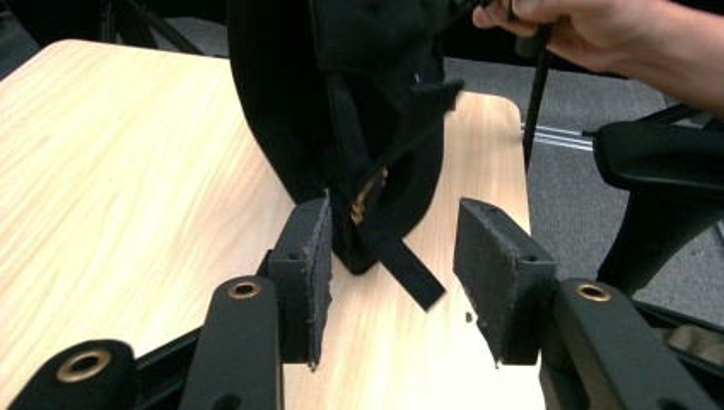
Prompt: How far away does the point at <239, 316> sit from the point where this was shot? In inches, please. Digits only.
Response: 2.4

Prompt: At what distance from the camera does the point at <634, 135> appear? In inches, please. Digits only.
Response: 15.0

Prompt: Work out how far the point at <530, 48> is from the camera's viewpoint. In inches, please. Digits only.
Response: 11.0

Prompt: Kindly provide the distance between the point at <253, 265> and the point at <714, 175>. In inches, please. Digits only.
Response: 16.9

Prompt: depth of the point at <596, 258>
In inches, please. Digits only.
Response: 42.8

Prompt: Estimate the distance that separates the point at <596, 258> and the point at <634, 135>. In inches, please. Digits only.
Response: 33.4

Prompt: The point at <714, 175> and the point at <253, 265>: which one is nearer to the camera?
Response: point at <253, 265>

Prompt: what is distance of the point at <550, 89> to the camera
In inches, please. Digits only.
Response: 61.4

